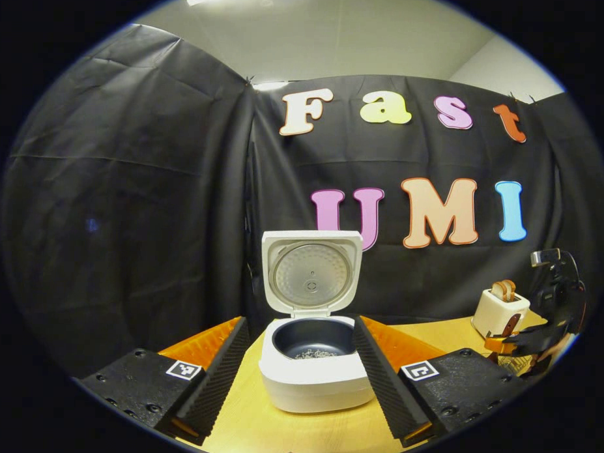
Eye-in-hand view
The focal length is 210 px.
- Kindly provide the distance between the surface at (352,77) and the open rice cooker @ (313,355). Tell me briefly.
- Close to 51.9 in.
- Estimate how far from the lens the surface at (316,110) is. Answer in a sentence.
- That's 34.3 in.
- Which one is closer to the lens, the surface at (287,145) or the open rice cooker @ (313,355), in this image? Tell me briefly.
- The open rice cooker @ (313,355), by the look of it.
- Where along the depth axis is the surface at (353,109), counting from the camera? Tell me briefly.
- 31.4 in from the camera.
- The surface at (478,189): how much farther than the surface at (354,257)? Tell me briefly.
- Around 4.5 in, I think.
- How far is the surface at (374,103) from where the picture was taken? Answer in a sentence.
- The camera is 29.7 in from the surface at (374,103).
